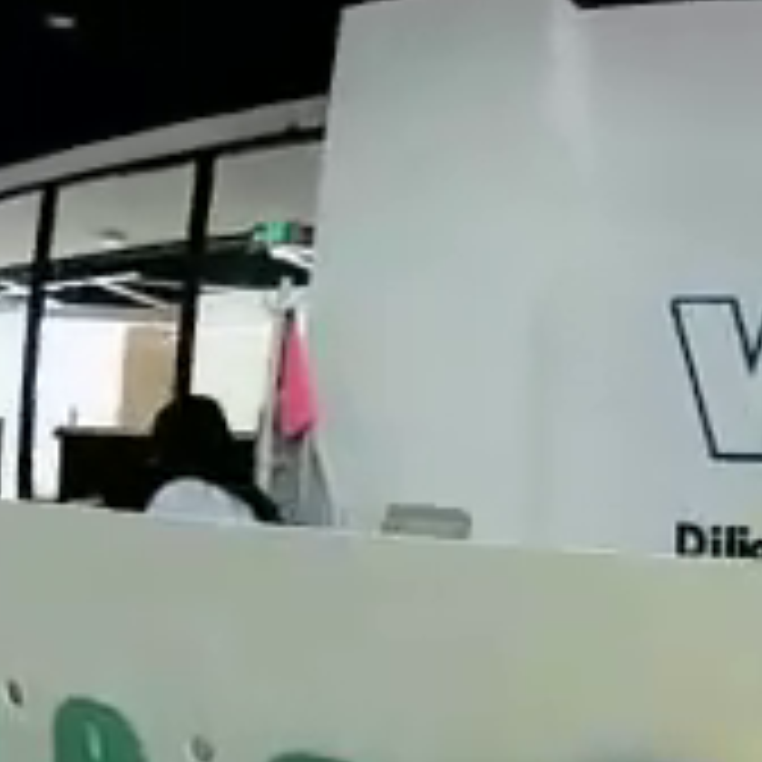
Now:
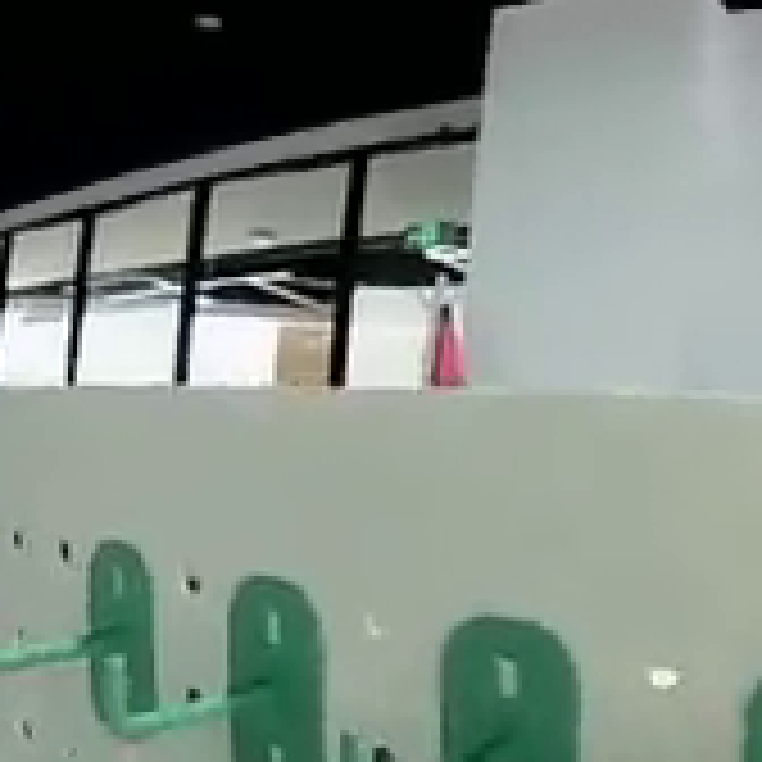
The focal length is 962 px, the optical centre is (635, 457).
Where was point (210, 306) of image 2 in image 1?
[58, 308]
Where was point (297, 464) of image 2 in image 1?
[116, 584]
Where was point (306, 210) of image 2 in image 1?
[153, 211]
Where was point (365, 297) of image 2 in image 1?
[211, 297]
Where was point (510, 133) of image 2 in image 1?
[355, 135]
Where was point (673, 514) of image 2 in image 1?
[477, 655]
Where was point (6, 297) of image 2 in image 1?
out of view
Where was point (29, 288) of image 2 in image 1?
out of view
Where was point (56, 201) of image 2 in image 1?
out of view
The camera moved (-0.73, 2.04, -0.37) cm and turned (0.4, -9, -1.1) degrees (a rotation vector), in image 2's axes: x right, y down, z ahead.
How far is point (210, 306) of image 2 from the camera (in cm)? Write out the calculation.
In image 1: (58, 308)
Lens distortion: too large to triangulate
Depth ≈ 425.0 cm
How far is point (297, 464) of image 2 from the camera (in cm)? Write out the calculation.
In image 1: (116, 584)
Lens distortion: too large to triangulate
Depth ≈ 16.7 cm
